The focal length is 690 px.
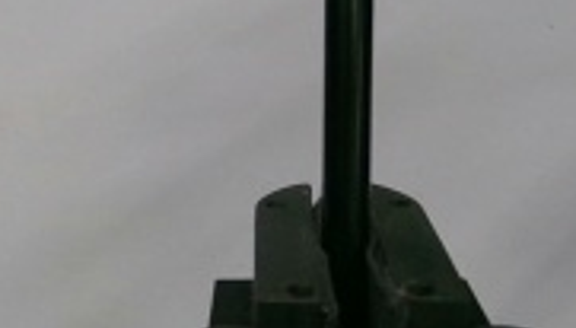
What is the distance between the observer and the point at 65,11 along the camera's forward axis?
307 millimetres

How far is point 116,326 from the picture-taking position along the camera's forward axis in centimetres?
20.1

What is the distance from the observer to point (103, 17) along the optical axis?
1.000 feet

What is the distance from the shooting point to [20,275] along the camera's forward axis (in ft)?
0.694

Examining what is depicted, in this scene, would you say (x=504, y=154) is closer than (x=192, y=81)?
Yes

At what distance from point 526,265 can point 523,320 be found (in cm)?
2.0

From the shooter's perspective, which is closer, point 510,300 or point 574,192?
point 510,300

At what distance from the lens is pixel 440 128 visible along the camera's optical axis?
0.868 feet

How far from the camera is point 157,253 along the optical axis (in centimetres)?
22.0

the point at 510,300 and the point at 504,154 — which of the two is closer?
the point at 510,300

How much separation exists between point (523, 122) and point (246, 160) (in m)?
0.107

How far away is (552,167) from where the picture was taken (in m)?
0.253

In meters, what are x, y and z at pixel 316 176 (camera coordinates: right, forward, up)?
(0.010, 0.245, -0.005)

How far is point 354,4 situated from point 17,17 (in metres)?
0.265

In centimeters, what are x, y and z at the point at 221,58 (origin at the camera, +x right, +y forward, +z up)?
(-2.8, 28.8, 4.3)

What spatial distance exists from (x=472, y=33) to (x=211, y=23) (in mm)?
114

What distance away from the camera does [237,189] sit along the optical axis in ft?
0.787

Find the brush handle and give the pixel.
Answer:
[345,14]
